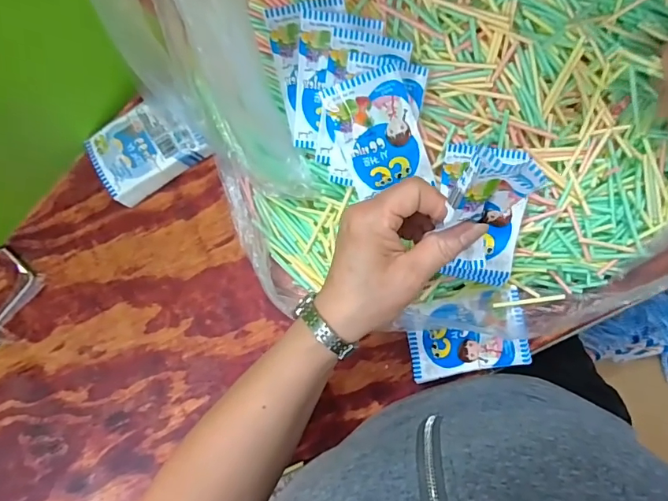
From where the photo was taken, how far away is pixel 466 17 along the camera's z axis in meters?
0.361

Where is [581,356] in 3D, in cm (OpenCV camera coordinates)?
(28.6, 12.2, 51.9)

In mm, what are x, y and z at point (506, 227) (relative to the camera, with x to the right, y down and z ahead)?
(141, -19, 371)

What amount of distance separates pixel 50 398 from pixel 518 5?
55.9cm

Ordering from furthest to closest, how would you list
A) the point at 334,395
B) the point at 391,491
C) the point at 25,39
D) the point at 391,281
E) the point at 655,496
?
the point at 25,39, the point at 334,395, the point at 391,281, the point at 391,491, the point at 655,496

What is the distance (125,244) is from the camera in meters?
0.491

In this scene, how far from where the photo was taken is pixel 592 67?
14.45 inches

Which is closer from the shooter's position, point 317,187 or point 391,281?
point 391,281

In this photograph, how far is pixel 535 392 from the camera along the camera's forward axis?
37.7 centimetres

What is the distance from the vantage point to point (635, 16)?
0.366 meters

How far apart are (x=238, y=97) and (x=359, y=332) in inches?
7.82

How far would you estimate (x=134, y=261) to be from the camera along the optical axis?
48.8 cm

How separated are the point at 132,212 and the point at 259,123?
0.189 metres

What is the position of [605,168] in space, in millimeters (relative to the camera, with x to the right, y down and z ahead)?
(237, -72, 390)

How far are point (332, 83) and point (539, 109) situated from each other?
6.75 inches

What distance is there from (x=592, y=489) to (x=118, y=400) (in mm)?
433

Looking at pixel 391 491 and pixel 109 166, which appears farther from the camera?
pixel 109 166

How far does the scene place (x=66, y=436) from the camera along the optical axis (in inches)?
19.39

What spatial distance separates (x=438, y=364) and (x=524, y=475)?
0.191 m

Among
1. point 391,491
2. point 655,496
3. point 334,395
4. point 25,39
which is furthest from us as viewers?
point 25,39

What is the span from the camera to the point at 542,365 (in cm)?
48.5

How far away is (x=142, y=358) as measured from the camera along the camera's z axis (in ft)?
1.584
